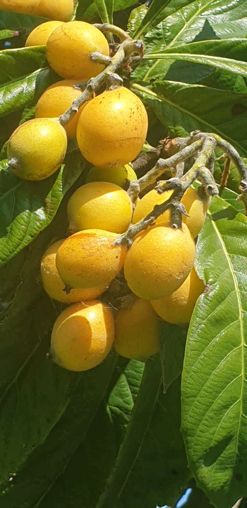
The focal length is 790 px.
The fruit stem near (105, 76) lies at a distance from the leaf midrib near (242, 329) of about 151 mm.
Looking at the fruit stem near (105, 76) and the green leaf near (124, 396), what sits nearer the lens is the fruit stem.
